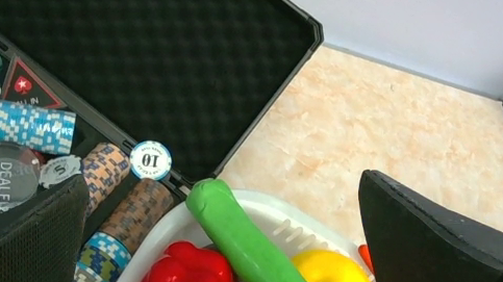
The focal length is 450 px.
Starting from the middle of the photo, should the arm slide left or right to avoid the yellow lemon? Left
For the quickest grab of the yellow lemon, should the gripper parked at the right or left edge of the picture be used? Right
